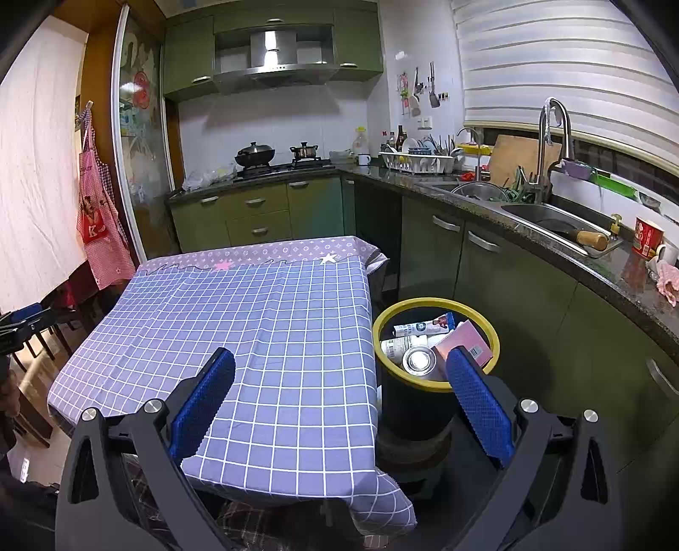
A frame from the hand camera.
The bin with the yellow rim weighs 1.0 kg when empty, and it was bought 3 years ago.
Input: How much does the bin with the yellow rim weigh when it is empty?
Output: The bin weighs 1.0 kg when empty.
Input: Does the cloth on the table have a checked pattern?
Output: Yes, it does.
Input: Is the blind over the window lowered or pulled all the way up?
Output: The blind is lowered over most of the window.
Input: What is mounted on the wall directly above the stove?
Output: It is a range hood.
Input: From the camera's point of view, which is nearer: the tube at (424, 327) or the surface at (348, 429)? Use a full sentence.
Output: From the camera's viewpoint, the closer of the tube at (424, 327) and the surface at (348, 429) is the surface at (348, 429).
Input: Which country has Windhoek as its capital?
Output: Namibia
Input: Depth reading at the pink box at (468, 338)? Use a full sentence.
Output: Looking through the camera, the pink box at (468, 338) is about 37.6 cm away.
